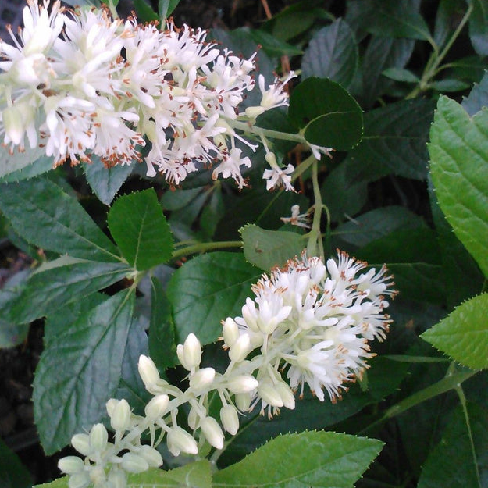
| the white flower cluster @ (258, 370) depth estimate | 21.7 cm |
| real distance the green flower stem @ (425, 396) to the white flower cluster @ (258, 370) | 4.9 cm |
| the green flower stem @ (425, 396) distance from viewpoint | 23.1 cm |
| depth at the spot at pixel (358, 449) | 19.4 cm |
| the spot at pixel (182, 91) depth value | 20.6 cm |
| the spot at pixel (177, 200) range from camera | 31.1 cm |
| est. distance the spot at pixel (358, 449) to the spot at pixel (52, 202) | 10.9 cm |
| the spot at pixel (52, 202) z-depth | 24.7 cm |
